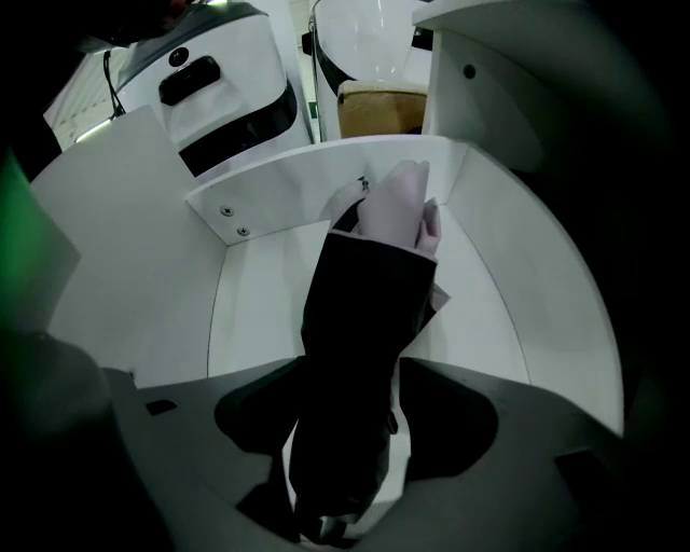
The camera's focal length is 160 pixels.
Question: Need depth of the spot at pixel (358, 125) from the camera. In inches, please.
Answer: 8.1

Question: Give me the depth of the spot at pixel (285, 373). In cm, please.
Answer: 6.9

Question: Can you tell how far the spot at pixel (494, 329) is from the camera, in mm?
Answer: 104

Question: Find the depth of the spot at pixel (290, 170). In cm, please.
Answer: 12.9

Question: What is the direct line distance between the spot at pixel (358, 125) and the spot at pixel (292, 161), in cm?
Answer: 17.7

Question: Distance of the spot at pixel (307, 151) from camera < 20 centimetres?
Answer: Yes

